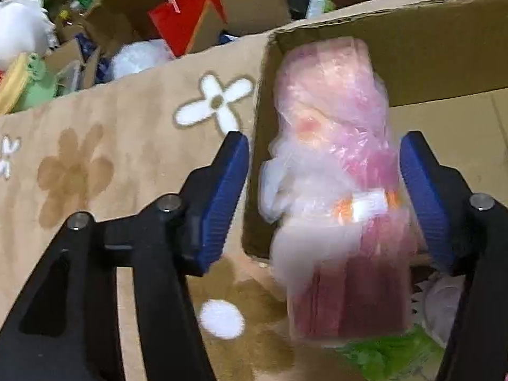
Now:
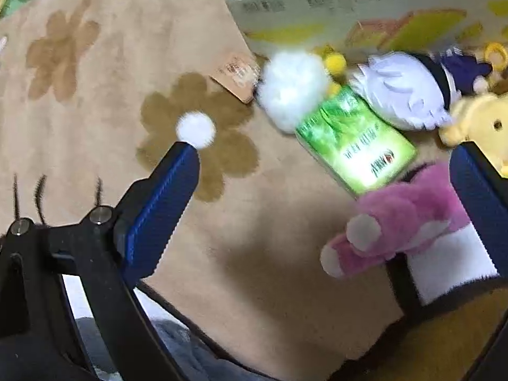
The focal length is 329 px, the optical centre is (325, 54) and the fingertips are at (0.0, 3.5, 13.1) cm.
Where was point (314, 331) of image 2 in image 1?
out of view
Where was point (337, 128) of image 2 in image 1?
[387, 353]
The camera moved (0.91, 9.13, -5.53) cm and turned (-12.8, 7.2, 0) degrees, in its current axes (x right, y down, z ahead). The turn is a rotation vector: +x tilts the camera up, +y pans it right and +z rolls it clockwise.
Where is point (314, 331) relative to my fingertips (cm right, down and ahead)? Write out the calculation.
In image 1: out of view, so can't triangulate
Depth by eye ≈ 17.2 cm
Right of the camera ≈ -0.8 cm
Down from the camera ≈ 19.7 cm
Offset = (right, down, depth) − fingertips = (-0.8, 19.7, 17.2) − (0.0, 3.5, 13.1) = (-0.8, 16.2, 4.1) cm
Between the fingers? no
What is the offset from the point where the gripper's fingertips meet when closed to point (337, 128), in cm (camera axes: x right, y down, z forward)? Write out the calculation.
In image 1: (387, 353)
Lens distortion: too large to triangulate
Depth by eye ≈ 22.4 cm
Right of the camera = (x − centre x) × depth ÷ focal length = (337 − 325) × 22.4 ÷ 329 = 0.8 cm
Down from the camera = (y − centre y) × depth ÷ focal length = (128 − 54) × 22.4 ÷ 329 = 5.0 cm
Offset = (right, down, depth) − fingertips = (0.8, 5.0, 22.4) − (0.0, 3.5, 13.1) = (0.8, 1.5, 9.3) cm
Between the fingers? no
